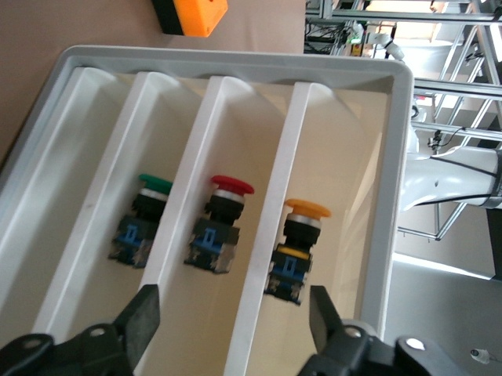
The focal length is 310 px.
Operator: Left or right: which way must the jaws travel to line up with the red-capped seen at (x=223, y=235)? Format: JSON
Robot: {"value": "left"}
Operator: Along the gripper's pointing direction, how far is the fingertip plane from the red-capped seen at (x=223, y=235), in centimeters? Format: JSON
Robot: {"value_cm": 8.1}
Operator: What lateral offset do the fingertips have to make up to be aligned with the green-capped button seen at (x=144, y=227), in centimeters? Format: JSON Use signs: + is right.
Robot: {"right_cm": -8.0}
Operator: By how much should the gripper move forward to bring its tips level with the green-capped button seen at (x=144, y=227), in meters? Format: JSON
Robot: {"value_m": 0.091}
